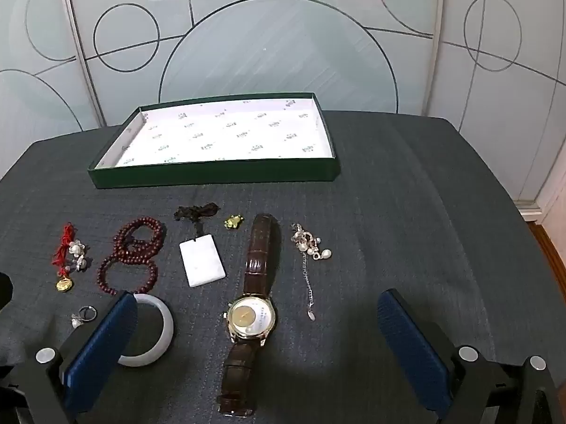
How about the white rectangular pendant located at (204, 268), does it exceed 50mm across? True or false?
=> False
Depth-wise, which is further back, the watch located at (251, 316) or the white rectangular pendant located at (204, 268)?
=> The white rectangular pendant
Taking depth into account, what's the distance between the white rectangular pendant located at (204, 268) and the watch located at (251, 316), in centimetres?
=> 6.9cm
